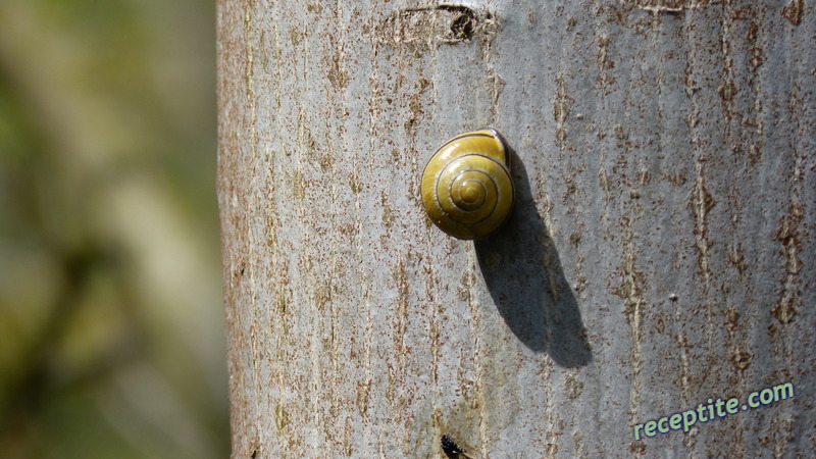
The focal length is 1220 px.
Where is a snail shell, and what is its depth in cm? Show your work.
Location: (469, 185)
Edges: (460, 238), (479, 130)
Apparent size = √((479 − 460)² + (238 − 130)²) = 110 px
Real size ≈ 2.1 cm
Depth = focal length × real size ÷ apparent size = 1220 × 2.1 ÷ 110 = 23.3 cm
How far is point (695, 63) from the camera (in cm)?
23.1
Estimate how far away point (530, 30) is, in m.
0.233
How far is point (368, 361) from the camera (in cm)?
25.1
